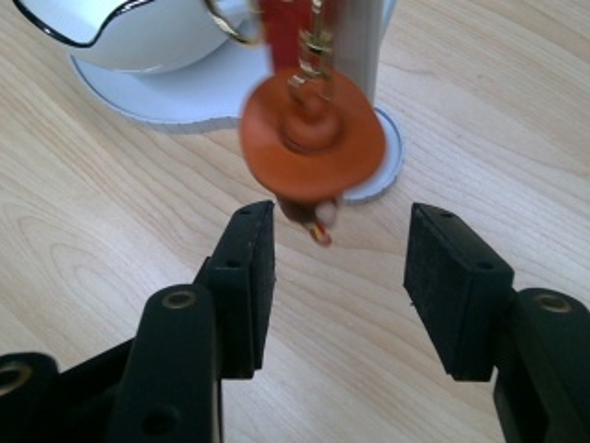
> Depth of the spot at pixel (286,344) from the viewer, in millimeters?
approx. 227 mm
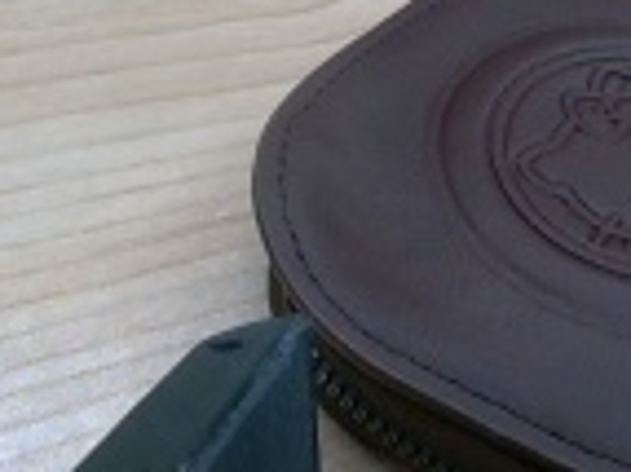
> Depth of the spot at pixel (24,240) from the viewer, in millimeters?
approx. 154 mm
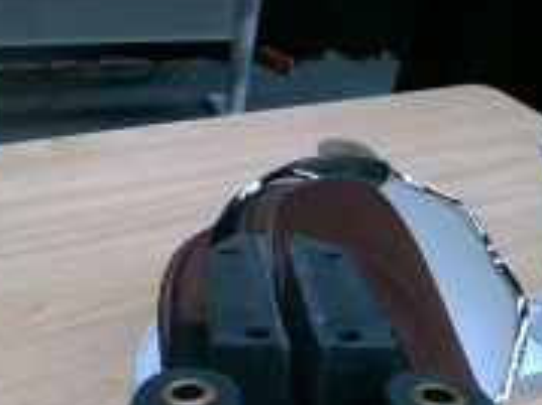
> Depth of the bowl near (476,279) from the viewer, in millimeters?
approx. 282 mm
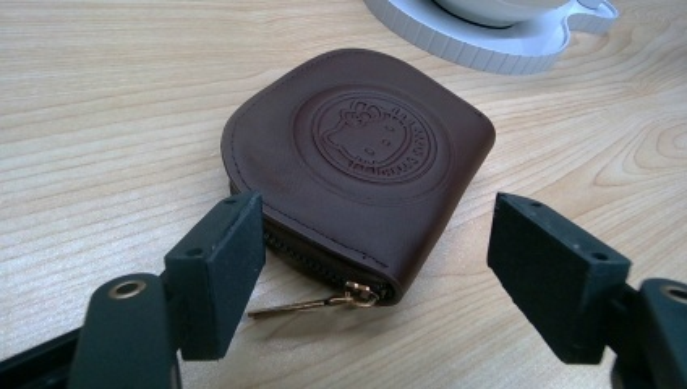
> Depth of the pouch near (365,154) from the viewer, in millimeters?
approx. 130 mm
